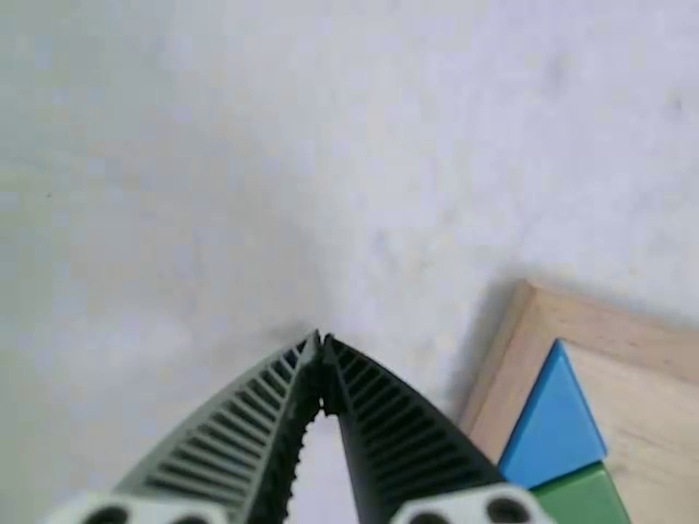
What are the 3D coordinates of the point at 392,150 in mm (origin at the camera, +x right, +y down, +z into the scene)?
(10, -26, 111)

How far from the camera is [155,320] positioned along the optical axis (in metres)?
0.12

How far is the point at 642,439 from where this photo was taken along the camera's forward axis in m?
0.13

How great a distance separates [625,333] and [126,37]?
5.16 inches

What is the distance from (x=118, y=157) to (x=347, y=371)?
70mm

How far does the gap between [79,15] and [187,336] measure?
0.07 metres

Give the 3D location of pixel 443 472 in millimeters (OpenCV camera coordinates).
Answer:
(15, 34, 81)

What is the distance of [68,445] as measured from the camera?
13.0 cm

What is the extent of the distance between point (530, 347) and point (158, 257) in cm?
9.2

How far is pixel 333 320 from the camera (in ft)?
0.40

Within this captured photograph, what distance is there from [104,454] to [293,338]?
2.38 inches

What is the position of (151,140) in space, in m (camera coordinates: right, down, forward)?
(-0.044, -0.028, 0.111)

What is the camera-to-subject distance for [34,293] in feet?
0.39

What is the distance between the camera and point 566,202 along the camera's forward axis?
4.50 inches

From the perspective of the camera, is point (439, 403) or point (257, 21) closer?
point (257, 21)

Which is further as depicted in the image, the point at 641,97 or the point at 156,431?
the point at 156,431

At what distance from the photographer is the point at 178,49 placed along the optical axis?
0.348 feet

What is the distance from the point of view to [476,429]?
12.5cm

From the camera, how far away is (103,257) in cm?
11.7

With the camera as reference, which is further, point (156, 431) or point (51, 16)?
point (156, 431)
